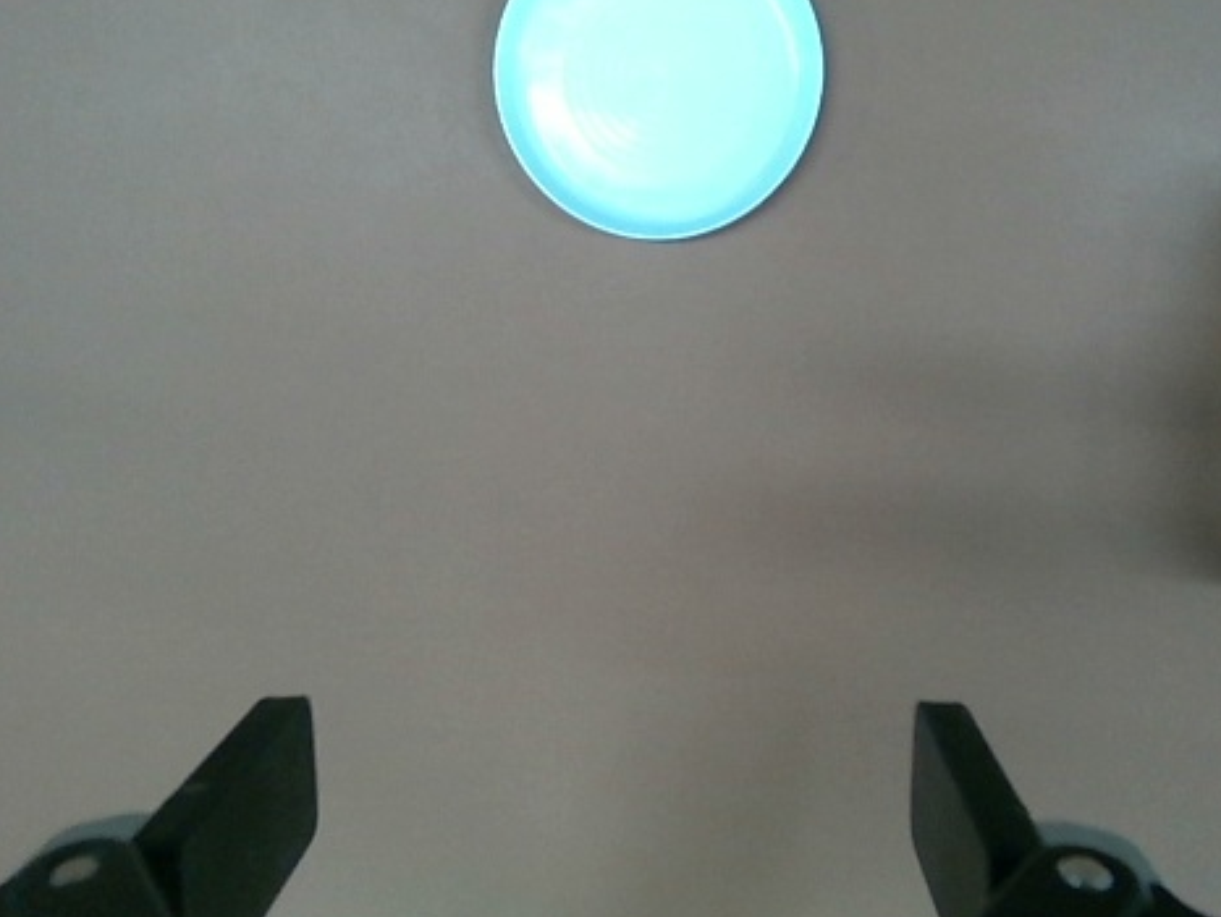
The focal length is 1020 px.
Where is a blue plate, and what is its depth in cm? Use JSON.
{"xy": [661, 72], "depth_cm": 58.6}
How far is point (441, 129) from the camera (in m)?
0.599
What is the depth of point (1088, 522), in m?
0.623
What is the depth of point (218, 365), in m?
0.624
